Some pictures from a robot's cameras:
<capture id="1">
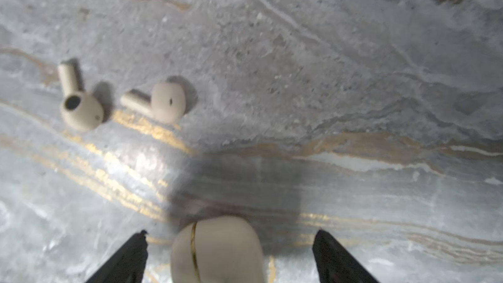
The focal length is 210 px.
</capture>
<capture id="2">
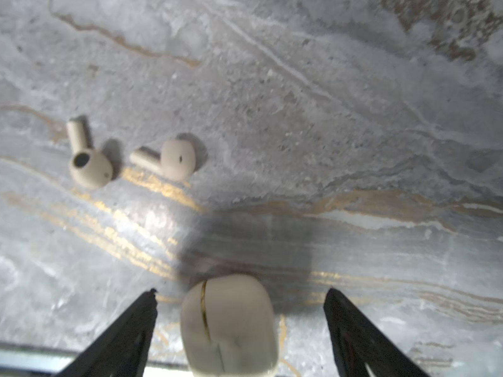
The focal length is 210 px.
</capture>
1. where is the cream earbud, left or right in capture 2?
left
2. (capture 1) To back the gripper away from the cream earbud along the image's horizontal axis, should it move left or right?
right
